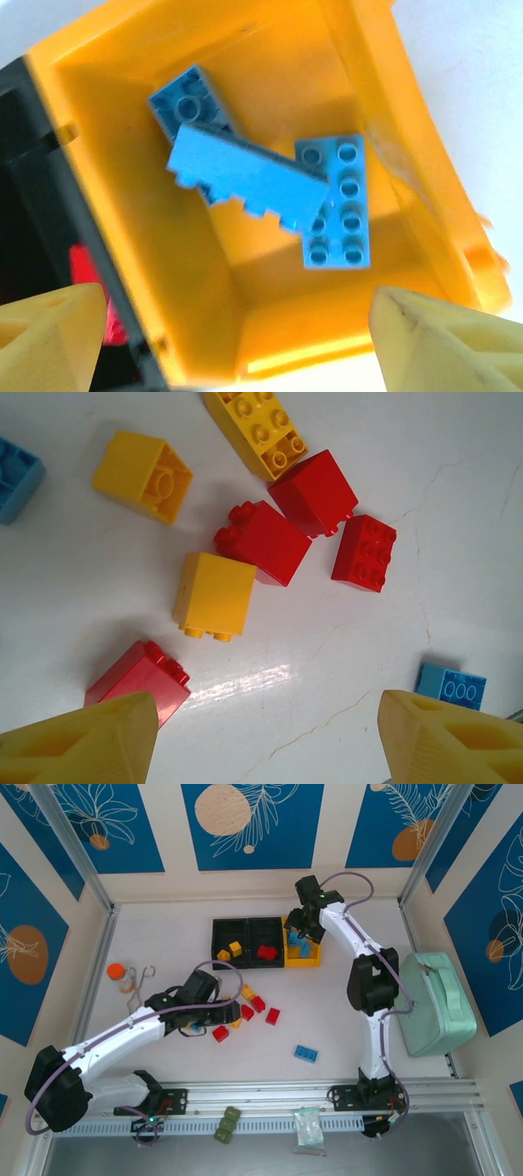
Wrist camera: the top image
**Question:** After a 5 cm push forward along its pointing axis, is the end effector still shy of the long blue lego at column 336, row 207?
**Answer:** yep

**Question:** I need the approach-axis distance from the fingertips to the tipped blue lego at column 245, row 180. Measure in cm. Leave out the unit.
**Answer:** 5.4

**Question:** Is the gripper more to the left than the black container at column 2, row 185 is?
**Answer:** nope

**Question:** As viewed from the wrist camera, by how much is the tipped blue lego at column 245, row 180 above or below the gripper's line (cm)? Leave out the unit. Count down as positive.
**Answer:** -0.9

